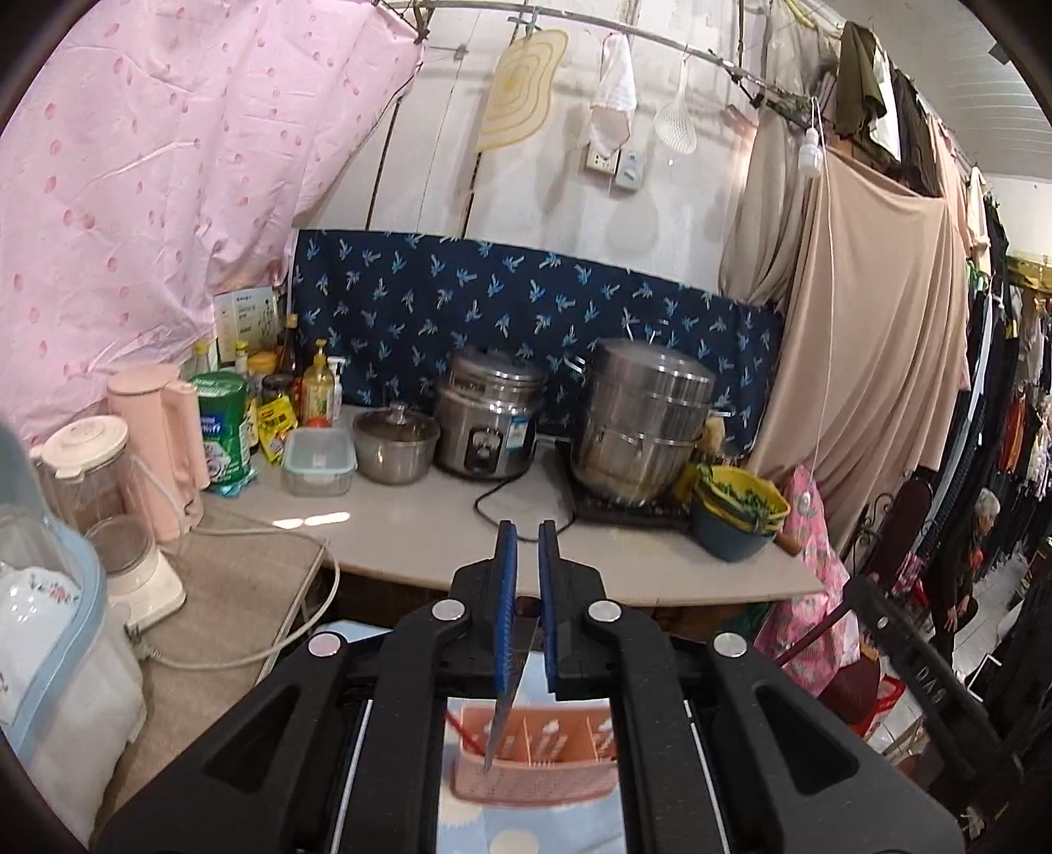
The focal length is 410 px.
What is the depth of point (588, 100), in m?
0.902
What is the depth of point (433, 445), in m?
0.837
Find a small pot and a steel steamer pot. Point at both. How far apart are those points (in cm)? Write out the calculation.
Small pot: pixel (396, 440), depth ≈ 76.5 cm
Steel steamer pot: pixel (648, 395), depth ≈ 73.9 cm
Difference in the image plane ≈ 49.3 cm
Depth difference = 76.5 − 73.9 = 2.6 cm
Straight-line distance = √(difference in the image plane² + depth difference²) = √(49.3² + 2.6²) = 49.4 cm
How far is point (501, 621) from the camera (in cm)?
7.6
